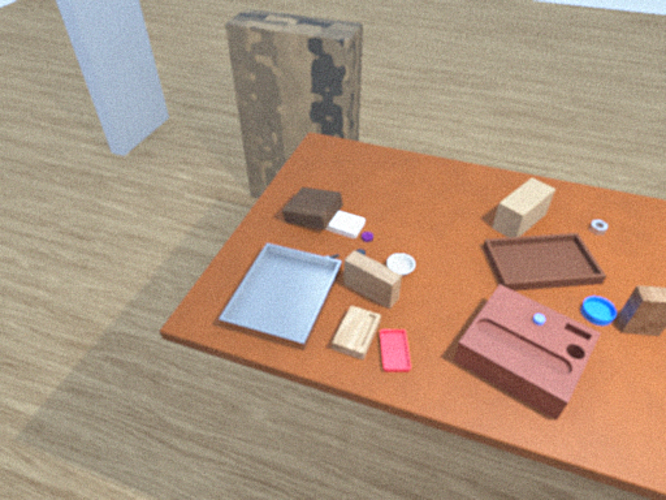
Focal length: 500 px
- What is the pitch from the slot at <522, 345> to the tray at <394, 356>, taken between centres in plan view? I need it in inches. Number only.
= 8
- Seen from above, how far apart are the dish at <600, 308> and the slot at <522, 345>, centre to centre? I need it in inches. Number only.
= 9
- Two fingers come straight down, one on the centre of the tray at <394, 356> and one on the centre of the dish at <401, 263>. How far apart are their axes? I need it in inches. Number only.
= 8
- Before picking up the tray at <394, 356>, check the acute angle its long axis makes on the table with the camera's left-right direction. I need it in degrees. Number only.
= 89
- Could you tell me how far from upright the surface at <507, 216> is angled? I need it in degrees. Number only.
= 1
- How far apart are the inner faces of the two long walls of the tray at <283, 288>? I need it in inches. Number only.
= 6
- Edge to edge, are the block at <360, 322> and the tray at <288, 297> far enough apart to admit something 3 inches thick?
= no
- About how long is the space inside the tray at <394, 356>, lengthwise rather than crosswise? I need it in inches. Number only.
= 3
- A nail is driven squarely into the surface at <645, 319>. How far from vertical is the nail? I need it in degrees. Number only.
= 90
